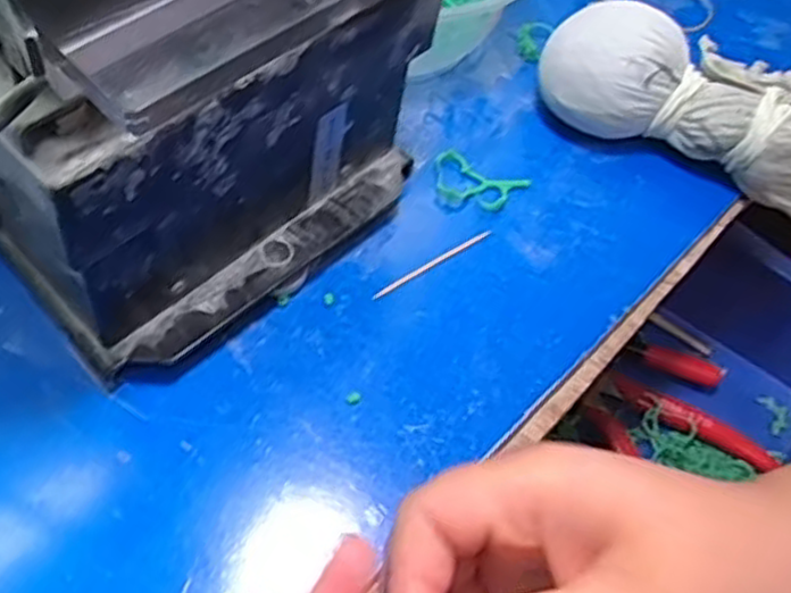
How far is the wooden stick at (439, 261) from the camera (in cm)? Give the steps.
Endpoints: (372, 298), (489, 231)
True span ~ 5.5 cm
Apparent span = sqrt((489 - 372)**2 + (298 - 231)**2) = 135 px
Focal length ~ 810 px
Distance from the camera = focal length * true span / apparent span = 810 * 5.5 / 135 = 33.0 cm
